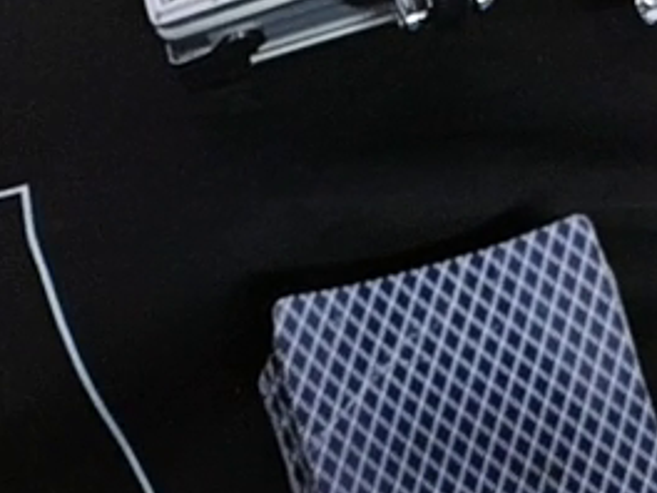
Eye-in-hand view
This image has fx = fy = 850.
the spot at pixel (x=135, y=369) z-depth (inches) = 6.4
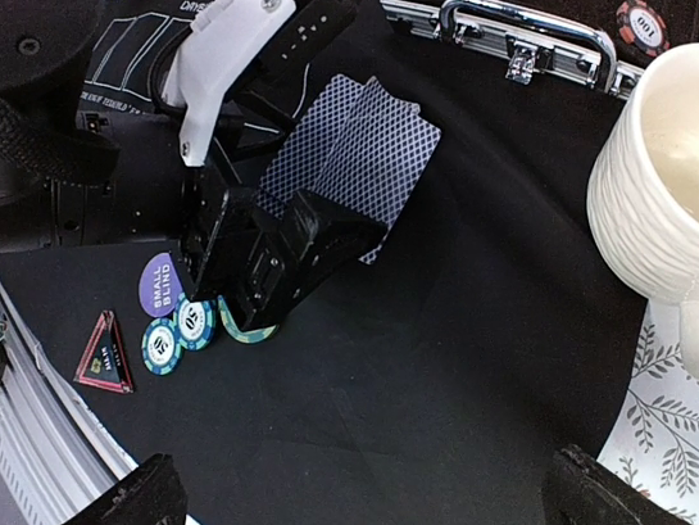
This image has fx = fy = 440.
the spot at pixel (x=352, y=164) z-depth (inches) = 9.3
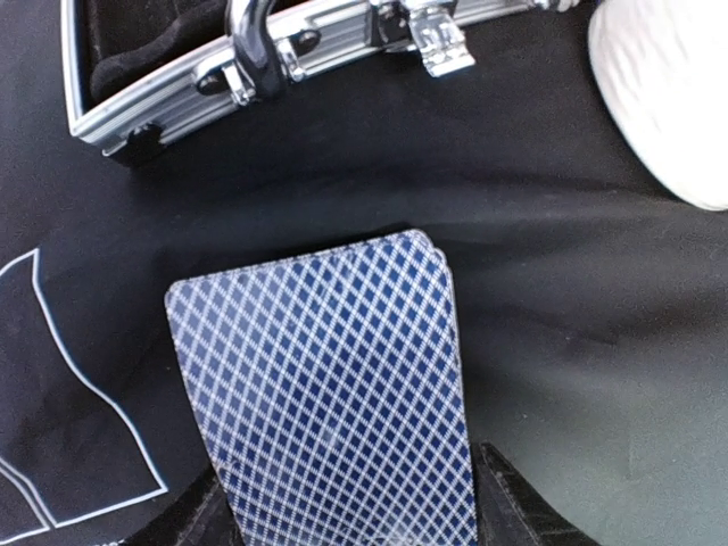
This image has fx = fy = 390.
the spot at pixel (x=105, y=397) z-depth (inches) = 4.0
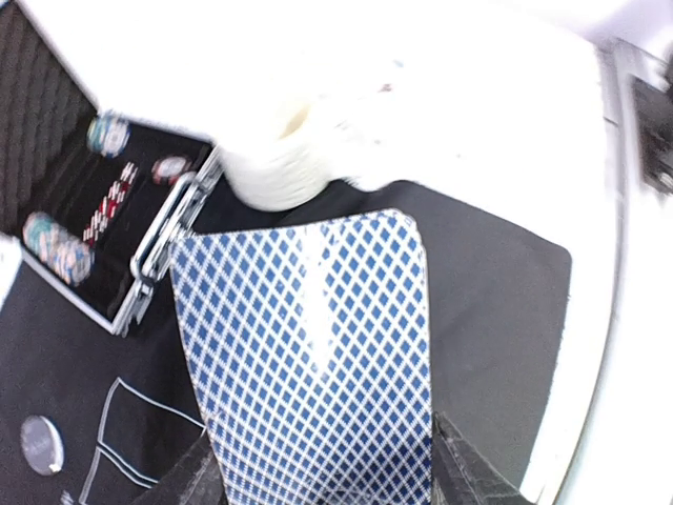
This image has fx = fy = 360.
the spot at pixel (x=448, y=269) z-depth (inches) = 11.2
